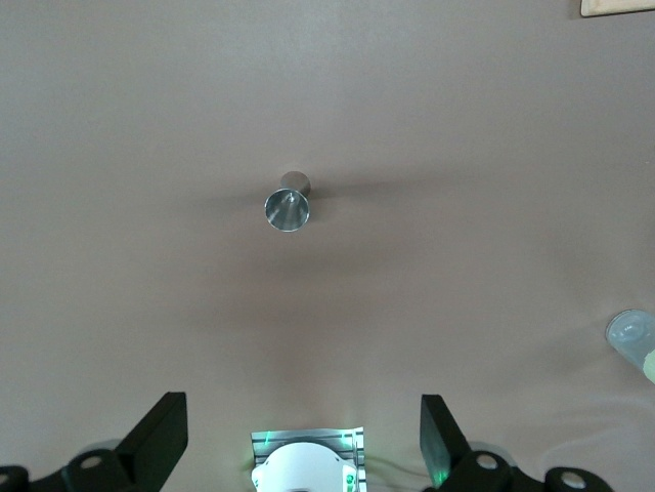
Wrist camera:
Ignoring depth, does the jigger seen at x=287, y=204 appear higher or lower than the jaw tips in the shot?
Higher.
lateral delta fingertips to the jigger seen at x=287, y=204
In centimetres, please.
Left: 3.8 cm.
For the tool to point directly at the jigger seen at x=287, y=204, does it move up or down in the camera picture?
Up.
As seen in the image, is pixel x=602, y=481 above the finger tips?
No.
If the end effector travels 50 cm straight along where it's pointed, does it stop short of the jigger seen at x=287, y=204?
No.
